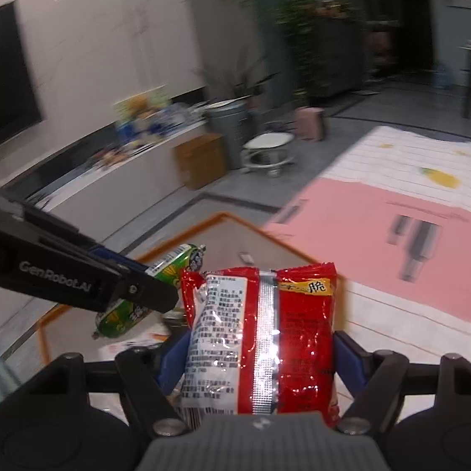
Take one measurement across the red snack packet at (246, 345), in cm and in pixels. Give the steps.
Physical size ≈ 5.9 cm
Endpoints: (189, 346), (332, 344)
Apparent size = sqrt((332 - 189)^2 + (346 - 344)^2) = 143 px
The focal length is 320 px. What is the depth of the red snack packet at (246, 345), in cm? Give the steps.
Depth = focal length * physical size / apparent size = 320 * 5.9 / 143 = 13.2 cm
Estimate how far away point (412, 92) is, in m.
3.355
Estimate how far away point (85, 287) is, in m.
0.128
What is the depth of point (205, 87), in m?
2.025
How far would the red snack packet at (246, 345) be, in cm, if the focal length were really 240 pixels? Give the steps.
Depth = focal length * physical size / apparent size = 240 * 5.9 / 143 = 9.9 cm
